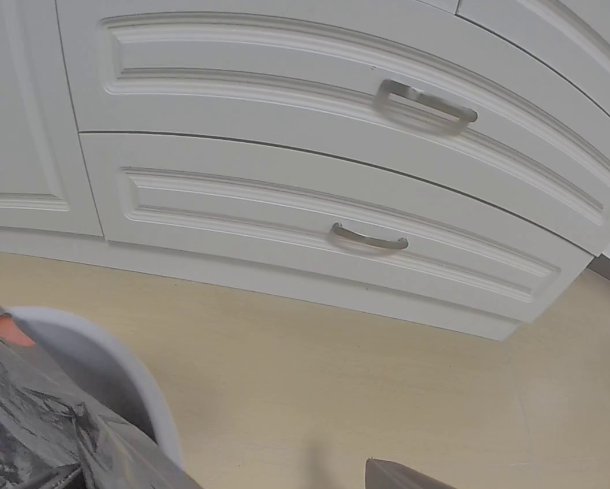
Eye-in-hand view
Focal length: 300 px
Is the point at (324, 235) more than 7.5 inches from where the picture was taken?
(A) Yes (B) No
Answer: (A) Yes
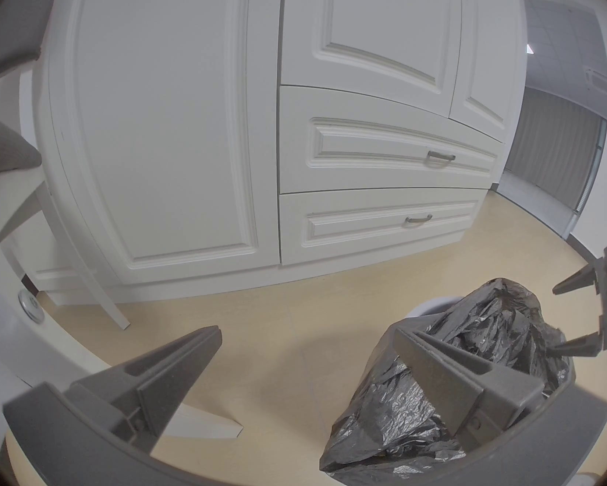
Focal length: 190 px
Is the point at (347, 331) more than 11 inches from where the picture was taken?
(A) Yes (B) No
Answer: (A) Yes
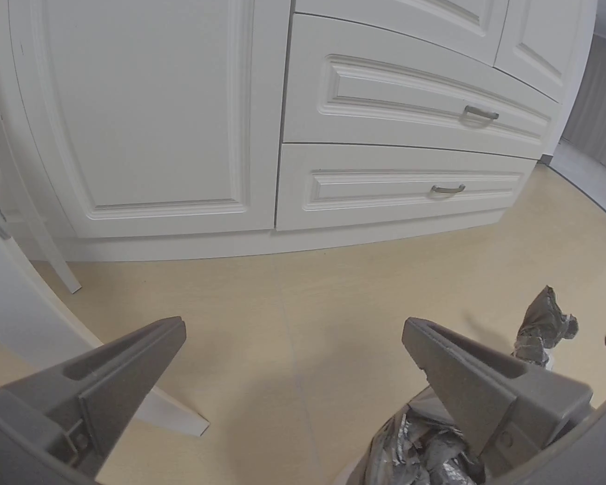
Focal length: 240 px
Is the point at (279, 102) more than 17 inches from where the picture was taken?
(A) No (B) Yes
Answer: (A) No
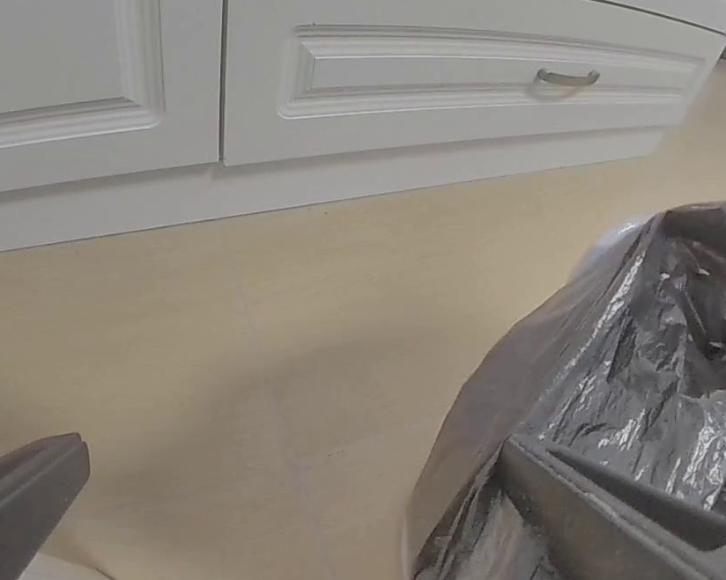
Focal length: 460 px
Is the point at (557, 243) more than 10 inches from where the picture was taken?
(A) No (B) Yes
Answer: (B) Yes
